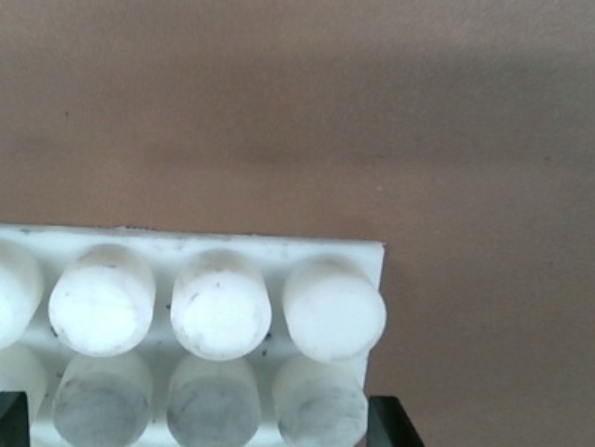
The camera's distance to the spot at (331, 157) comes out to 16.6 cm.
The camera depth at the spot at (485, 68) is 16.4 cm.
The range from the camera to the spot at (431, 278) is 18.3 cm.
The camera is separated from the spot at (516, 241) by 18.4 cm.
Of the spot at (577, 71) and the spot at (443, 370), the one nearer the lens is the spot at (577, 71).
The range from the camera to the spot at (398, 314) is 18.6 cm.
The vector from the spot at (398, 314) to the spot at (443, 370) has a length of 2.6 cm.
